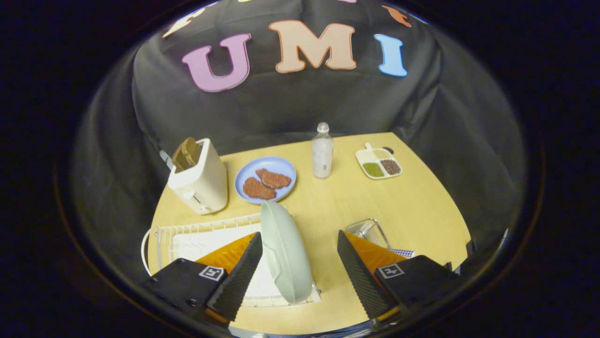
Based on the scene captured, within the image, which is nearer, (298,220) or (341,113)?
(298,220)

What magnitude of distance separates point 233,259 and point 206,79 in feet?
2.222

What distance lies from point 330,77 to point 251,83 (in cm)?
33.5

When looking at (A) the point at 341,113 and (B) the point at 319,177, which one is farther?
(A) the point at 341,113

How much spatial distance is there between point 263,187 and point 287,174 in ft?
0.313

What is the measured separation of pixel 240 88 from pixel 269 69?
15.2 cm

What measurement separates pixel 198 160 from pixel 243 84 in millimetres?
405

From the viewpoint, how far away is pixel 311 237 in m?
0.353

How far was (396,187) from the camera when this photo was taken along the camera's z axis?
462 mm

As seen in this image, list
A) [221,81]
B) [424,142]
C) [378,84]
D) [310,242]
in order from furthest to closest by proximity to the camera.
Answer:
[424,142]
[378,84]
[221,81]
[310,242]

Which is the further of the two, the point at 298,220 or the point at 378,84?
the point at 378,84

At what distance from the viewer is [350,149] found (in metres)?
0.617

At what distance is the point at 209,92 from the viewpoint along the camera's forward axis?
1.490ft

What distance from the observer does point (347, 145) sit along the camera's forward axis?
0.645 meters

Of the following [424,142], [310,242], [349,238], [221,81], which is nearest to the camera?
[349,238]

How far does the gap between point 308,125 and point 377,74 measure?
47.5cm

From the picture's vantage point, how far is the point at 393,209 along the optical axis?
0.399 meters

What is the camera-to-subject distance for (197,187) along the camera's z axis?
30.6cm

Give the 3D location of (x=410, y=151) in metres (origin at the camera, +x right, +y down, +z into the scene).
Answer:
(0.531, -0.135, 0.615)

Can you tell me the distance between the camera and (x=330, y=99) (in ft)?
2.046

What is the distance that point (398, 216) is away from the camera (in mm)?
379

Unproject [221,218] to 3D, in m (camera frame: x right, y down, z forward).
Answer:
(-0.236, 0.146, 0.388)

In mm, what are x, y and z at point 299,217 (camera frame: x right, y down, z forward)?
(-8, 130, 398)
